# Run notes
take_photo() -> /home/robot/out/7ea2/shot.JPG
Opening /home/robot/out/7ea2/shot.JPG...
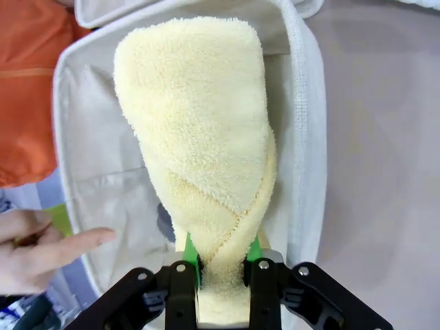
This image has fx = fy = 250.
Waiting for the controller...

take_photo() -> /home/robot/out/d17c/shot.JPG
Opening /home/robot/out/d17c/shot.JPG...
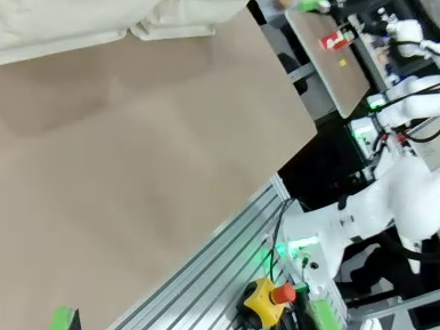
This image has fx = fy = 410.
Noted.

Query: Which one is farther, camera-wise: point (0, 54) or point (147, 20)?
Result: Point (147, 20).
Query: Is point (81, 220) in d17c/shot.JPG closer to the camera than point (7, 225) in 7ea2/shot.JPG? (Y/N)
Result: N.
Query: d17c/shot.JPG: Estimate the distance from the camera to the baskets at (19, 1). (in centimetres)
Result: 34.4 cm.
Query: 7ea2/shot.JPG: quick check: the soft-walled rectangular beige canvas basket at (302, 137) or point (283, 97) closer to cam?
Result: The soft-walled rectangular beige canvas basket at (302, 137).
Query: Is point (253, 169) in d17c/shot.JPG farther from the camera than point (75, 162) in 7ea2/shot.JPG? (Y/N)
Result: Y.
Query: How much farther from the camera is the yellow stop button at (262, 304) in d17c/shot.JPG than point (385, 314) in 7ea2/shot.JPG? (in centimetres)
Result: 54.3 cm.
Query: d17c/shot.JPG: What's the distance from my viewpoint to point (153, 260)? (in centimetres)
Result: 48.4 cm.
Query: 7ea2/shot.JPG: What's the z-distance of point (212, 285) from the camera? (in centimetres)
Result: 12.2 cm.
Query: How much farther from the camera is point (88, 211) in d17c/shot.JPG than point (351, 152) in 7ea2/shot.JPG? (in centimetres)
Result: 21.4 cm.
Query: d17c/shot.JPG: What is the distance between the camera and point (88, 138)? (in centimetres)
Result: 48.0 cm.
